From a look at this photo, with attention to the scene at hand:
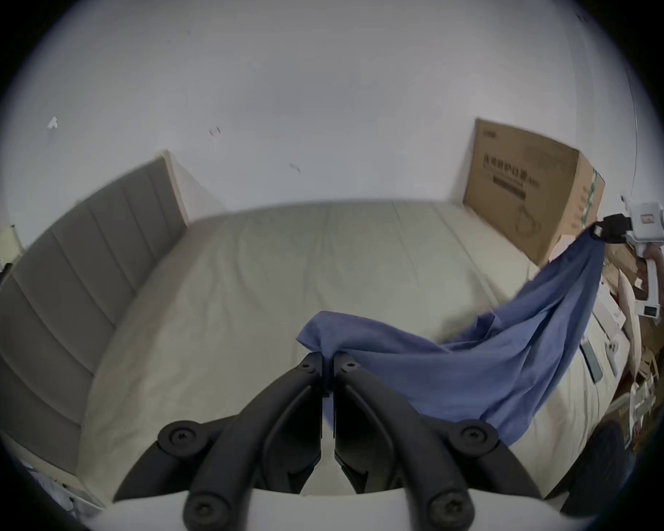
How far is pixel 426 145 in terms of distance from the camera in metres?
0.81

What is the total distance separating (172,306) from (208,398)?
272mm

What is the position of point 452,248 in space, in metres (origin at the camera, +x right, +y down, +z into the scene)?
(0.396, -0.059, 0.603)

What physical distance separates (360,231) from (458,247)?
341 millimetres

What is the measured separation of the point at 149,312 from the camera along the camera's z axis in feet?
1.26

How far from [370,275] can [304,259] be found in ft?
0.60

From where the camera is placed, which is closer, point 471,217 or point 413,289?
point 413,289

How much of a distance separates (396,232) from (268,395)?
26.42 inches

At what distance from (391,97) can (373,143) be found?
23.6 centimetres

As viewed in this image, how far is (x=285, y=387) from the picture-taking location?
0.242ft

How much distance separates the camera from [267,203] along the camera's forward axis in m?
0.90

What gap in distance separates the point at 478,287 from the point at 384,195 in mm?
640

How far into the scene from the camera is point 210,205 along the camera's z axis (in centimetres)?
85.3

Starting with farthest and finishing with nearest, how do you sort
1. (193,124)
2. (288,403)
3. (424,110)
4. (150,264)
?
(424,110) > (193,124) > (150,264) > (288,403)

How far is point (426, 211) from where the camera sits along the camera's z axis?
2.734 feet

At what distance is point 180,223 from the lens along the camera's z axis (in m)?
0.76

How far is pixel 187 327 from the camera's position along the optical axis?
0.36m

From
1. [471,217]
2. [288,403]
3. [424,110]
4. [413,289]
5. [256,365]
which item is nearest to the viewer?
[288,403]

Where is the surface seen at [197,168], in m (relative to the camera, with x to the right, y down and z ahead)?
(-0.608, -0.446, 0.734)

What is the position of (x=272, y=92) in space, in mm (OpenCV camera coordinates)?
(-231, -689, 604)

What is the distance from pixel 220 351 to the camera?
0.33 metres

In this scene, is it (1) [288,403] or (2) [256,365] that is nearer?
(1) [288,403]

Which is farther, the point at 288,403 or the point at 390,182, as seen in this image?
the point at 390,182
